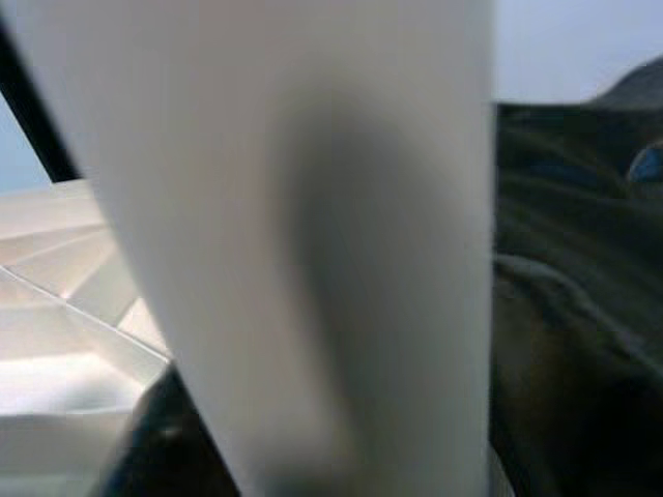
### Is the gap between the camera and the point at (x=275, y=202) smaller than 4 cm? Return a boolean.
False

